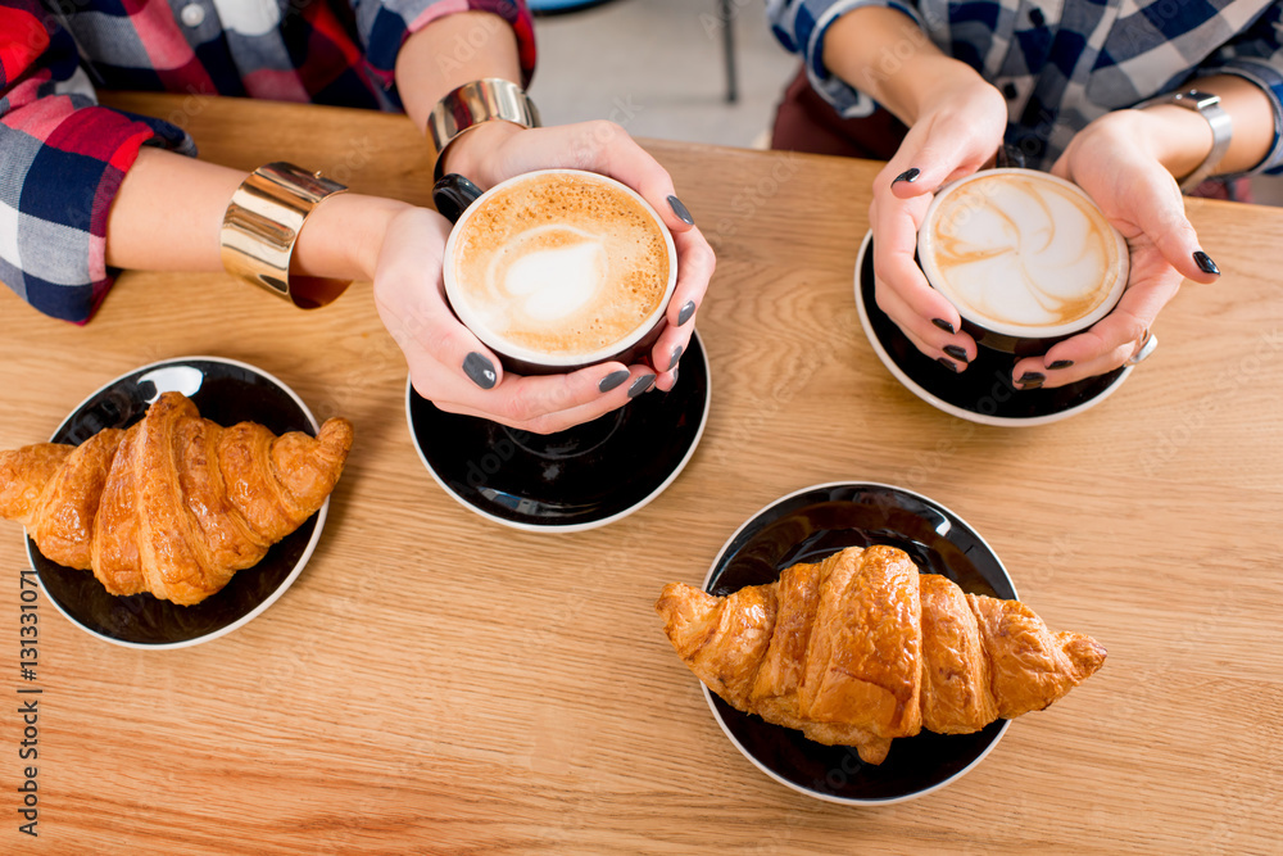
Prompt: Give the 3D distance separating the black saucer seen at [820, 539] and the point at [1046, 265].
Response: roughly 16.3cm

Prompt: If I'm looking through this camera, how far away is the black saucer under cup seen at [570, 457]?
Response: Estimated at 41.4cm.

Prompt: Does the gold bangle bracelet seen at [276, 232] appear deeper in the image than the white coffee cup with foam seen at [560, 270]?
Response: yes

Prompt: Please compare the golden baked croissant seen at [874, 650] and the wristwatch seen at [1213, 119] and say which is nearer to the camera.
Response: Going with the golden baked croissant.

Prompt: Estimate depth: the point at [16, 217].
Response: I'd estimate 42.5cm.

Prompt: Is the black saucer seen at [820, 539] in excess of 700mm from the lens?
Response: no

